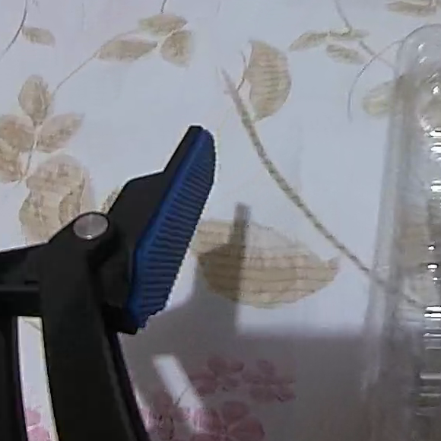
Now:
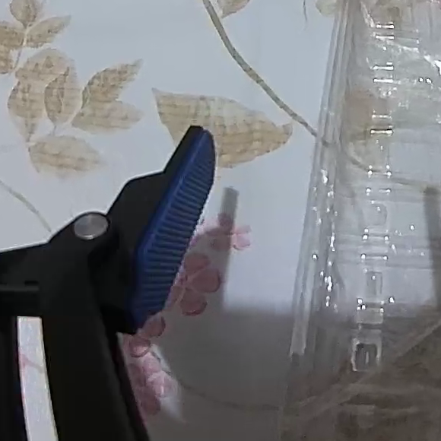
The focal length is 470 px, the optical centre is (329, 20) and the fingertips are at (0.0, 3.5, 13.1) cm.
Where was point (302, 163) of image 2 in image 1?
[353, 305]
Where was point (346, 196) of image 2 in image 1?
[402, 342]
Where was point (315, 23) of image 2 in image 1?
[361, 127]
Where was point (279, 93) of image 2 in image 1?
[323, 219]
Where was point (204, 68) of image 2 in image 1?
[237, 187]
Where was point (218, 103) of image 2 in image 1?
[255, 230]
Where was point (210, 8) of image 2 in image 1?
[241, 108]
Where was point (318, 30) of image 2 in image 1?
[365, 136]
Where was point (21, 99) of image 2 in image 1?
[34, 214]
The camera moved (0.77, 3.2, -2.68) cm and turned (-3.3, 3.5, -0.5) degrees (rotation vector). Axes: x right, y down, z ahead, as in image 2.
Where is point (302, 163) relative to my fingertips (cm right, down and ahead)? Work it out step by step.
In image 1: (353, 305)
Lens distortion: too large to triangulate
Depth by eye: about 16.4 cm
Right of the camera: about -1.0 cm
Down from the camera: about 5.2 cm
Offset = (right, down, depth) - fingertips = (-1.0, 5.2, 16.4) - (0.0, 3.5, 13.1) = (-1.0, 1.7, 3.3) cm
Between the fingers? no
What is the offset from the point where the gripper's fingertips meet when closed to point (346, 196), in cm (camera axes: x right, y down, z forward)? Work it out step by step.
In image 1: (402, 342)
Lens distortion: too large to triangulate
Depth by eye: about 15.5 cm
Right of the camera: about 0.6 cm
Down from the camera: about 6.1 cm
Offset = (right, down, depth) - fingertips = (0.6, 6.1, 15.5) - (0.0, 3.5, 13.1) = (0.6, 2.6, 2.4) cm
Between the fingers? no
